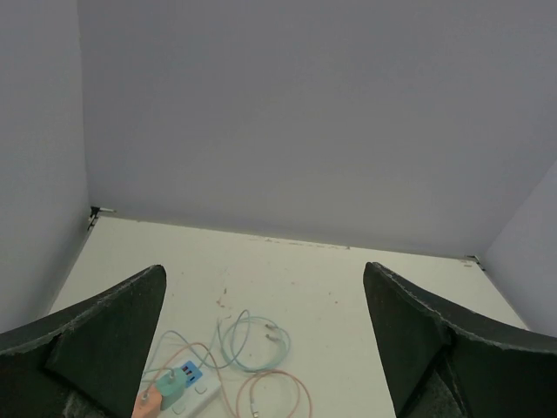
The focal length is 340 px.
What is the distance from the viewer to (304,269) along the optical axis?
33.26 inches

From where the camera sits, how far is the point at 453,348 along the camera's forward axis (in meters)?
0.074

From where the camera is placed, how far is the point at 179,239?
0.825 m

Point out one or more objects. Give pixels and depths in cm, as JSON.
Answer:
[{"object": "teal plug", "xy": [171, 389], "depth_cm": 46.7}]

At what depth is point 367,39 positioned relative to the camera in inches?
26.91

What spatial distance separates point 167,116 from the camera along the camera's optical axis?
73.5 cm

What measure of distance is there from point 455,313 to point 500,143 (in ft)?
3.157

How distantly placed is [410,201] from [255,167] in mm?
447

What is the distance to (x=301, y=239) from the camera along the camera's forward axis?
0.982 m

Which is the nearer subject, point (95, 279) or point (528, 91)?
point (95, 279)

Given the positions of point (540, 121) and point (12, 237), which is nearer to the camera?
point (12, 237)

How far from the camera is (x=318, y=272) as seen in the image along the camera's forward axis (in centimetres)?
85.2

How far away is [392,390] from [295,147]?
28.70 inches

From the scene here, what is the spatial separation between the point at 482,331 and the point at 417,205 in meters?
0.946

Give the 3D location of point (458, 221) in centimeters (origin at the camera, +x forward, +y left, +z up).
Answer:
(101.8, -52.5, -2.9)

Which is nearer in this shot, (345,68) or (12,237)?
(12,237)

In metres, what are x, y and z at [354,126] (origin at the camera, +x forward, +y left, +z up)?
(0.796, -0.166, 0.200)

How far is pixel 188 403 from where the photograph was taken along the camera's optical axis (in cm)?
49.8
